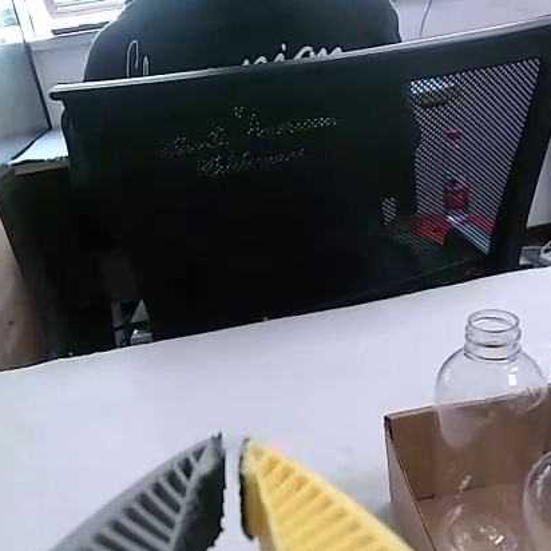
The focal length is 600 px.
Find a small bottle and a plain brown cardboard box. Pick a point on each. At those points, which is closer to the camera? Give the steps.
Small bottle: pixel (490, 442), depth ~ 24.6 cm
Plain brown cardboard box: pixel (409, 431), depth ~ 29.0 cm
Comparison: 24.6 < 29.0
Answer: small bottle
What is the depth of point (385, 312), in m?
0.505
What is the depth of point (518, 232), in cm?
76.4
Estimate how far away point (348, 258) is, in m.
0.750
